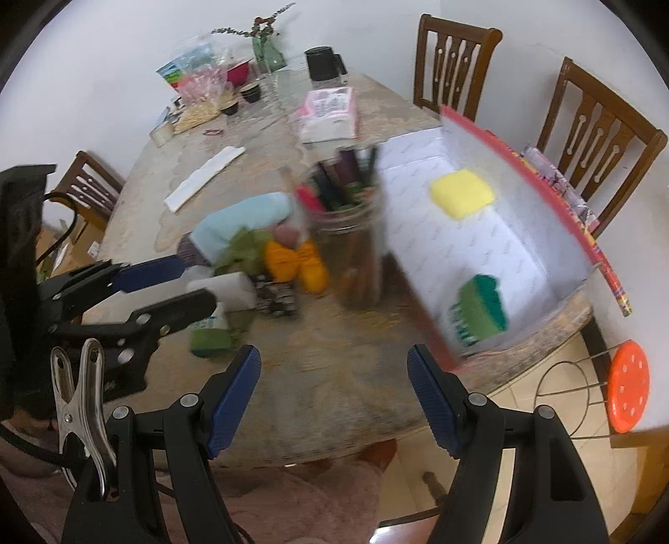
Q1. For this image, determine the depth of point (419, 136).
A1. 303 millimeters, roughly.

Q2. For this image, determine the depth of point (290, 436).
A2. 206 millimeters, roughly.

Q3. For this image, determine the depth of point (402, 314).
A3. 243 millimeters, roughly.

